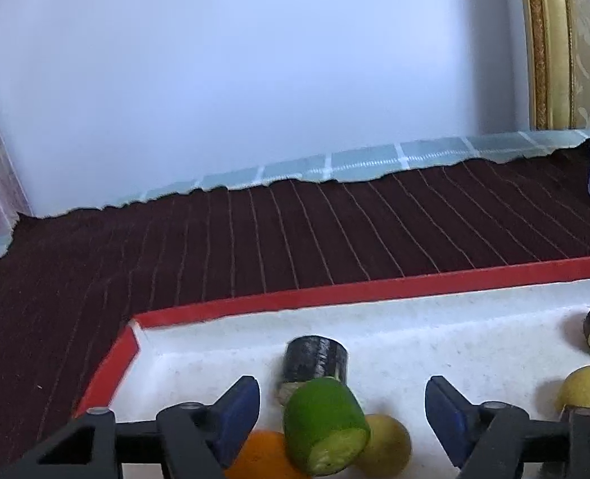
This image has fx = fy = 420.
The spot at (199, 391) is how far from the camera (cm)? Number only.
23.3
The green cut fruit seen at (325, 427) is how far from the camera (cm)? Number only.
12.4
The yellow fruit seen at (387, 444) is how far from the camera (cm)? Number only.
15.6
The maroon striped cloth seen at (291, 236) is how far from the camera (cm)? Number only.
37.0
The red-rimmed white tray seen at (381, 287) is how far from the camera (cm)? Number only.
23.2
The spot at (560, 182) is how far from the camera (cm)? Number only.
36.4
